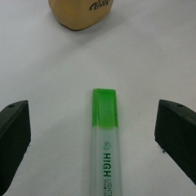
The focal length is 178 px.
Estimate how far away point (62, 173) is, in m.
0.153
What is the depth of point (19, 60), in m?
0.204
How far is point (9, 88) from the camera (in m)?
0.187
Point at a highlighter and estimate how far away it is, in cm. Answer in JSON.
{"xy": [104, 135], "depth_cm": 15.7}
